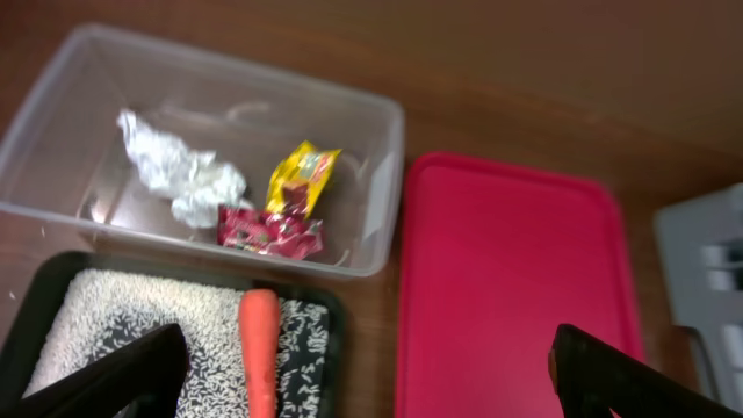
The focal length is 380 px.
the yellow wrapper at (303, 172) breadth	0.055 m
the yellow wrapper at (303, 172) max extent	0.083 m
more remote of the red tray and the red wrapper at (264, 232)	the red tray
